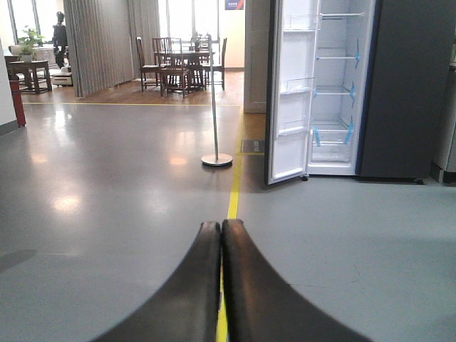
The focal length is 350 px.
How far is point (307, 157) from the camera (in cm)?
258.0
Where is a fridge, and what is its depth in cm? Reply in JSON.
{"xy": [357, 75], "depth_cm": 256.1}
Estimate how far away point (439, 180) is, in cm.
261.1
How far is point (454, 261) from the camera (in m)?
1.649
